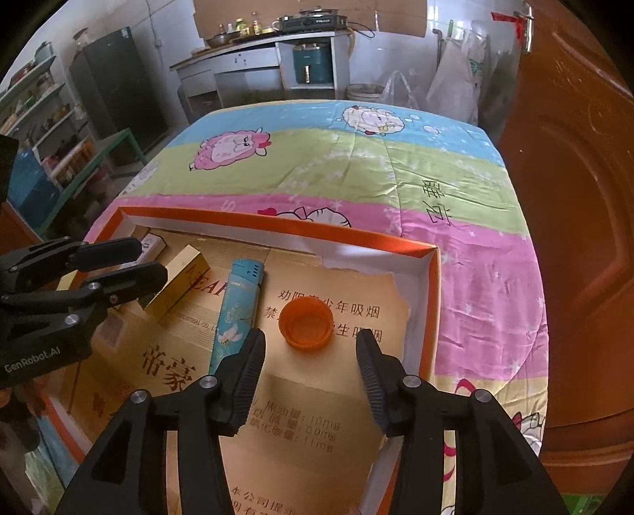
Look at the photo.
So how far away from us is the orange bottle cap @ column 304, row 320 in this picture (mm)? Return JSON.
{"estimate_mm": 143}
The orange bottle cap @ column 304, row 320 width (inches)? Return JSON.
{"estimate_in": 1.2}
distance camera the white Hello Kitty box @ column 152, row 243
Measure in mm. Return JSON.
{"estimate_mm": 186}
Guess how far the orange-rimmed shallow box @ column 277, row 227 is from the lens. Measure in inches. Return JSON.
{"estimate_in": 6.3}
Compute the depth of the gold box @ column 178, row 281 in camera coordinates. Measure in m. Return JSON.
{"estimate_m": 0.157}
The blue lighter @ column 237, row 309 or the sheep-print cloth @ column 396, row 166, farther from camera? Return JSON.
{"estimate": "sheep-print cloth"}
